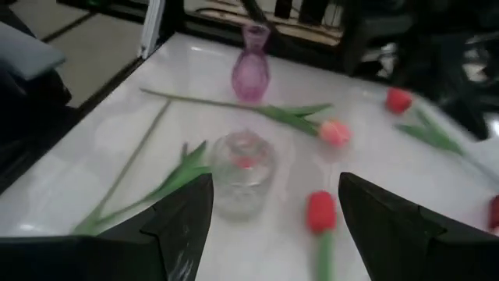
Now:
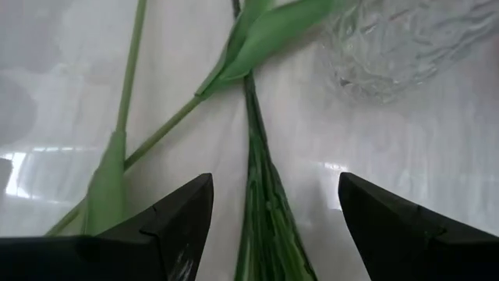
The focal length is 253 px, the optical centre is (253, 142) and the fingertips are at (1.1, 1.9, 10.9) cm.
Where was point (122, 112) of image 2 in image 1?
[108, 193]
